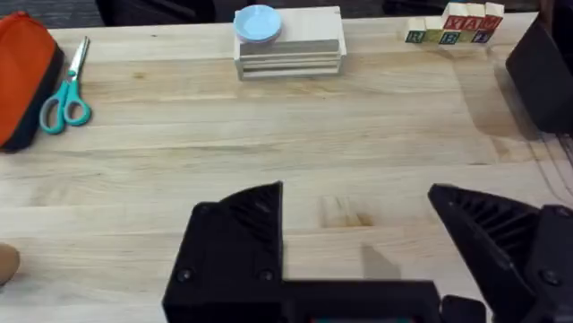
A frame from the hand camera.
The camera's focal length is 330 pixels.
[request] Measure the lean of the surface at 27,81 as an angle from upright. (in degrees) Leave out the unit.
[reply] 28
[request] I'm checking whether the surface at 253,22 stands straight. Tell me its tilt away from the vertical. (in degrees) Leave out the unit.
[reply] 88
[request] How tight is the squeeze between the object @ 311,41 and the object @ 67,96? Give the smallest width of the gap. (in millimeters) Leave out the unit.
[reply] 251
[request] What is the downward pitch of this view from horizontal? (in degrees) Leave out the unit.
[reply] 65
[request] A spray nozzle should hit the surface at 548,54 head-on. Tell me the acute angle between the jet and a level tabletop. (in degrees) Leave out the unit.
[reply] 5
